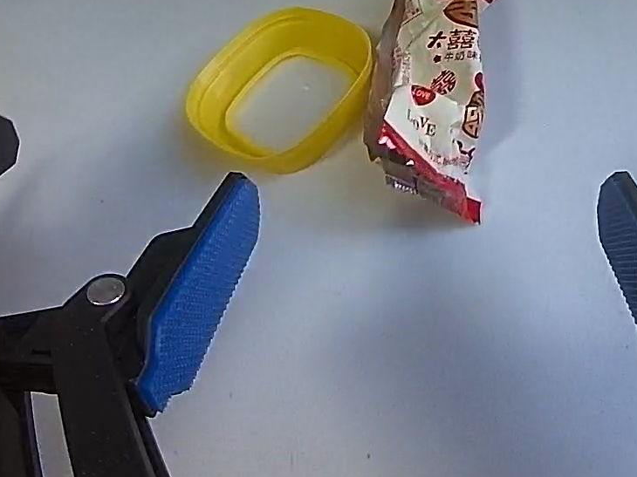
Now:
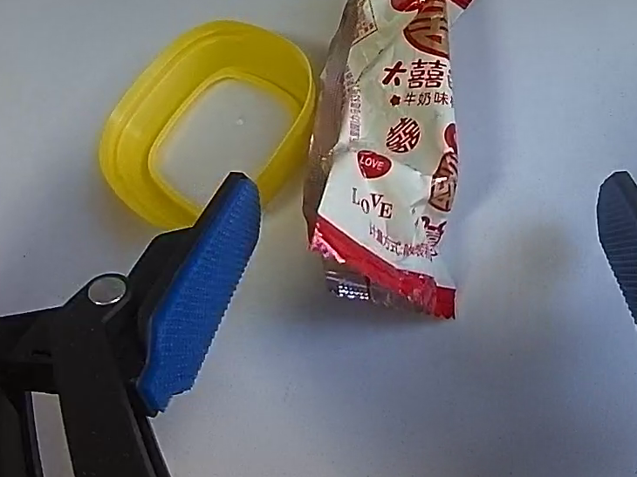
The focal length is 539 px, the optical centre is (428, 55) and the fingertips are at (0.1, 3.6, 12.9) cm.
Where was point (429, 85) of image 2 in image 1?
[463, 47]
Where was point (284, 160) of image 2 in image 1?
[344, 113]
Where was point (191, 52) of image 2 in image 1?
[266, 33]
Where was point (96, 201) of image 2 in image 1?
[174, 151]
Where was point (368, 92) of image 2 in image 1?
[416, 54]
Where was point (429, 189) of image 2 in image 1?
[462, 115]
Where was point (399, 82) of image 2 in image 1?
[440, 45]
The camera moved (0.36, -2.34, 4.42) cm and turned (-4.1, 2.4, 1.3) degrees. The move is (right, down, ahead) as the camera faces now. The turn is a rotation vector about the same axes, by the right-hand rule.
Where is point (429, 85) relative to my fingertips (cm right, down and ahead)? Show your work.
Match in image 1: (463, 47)
Lens distortion: small
Corrected for the turn = (463, 47) rotated by (4.1, -2.4, -1.3) degrees = (440, 8)
Disparity in y = 8 - 85 = -77 px
Pixels from centre = 8 - 55 = -47 px
Depth = (focal length × move down - pixels from centre × move ahead) / disparity = (539 × (-2.34) - (-47) × 4.42) / (-77) = (-1261.26 - (-207.74)) / (-77) = -1053.52 / (-77) = 13.7 cm
Right of the camera = (x - centre x) × depth / focal length = (429 - 428) × 13.7 / 539 = 0.0 cm
Down from the camera = (y - centre y) × depth / focal length = (85 - 55) × 13.7 / 539 = 0.8 cm
Offset = (right, down, depth) - fingertips = (0.0, 0.8, 13.7) - (0.1, 3.6, 12.9) = (-0.1, -2.8, 0.8) cm
Between the fingers? no
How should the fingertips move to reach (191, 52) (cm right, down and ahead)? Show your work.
Match in image 1: (266, 33)
Lens distortion: significant, but it mostly cancels in the depth
Corrected for the turn = (266, 33) rotated by (4.1, -2.4, -1.3) degrees = (239, -2)
Disparity in y = -2 - 52 = -54 px
Pixels from centre = -2 - 55 = -57 px
Depth = (focal length × move down - pixels from centre × move ahead) / disparity = (539 × (-2.34) - (-57) × 4.42) / (-54) = (-1261.26 - (-251.94)) / (-54) = -1009.32 / (-54) = 18.7 cm
Right of the camera ≈ -8.8 cm
Down from the camera ≈ -0.1 cm
Offset = (right, down, depth) - fingertips = (-8.8, -0.1, 18.7) - (0.1, 3.6, 12.9) = (-8.9, -3.7, 5.8) cm
Between the fingers? no
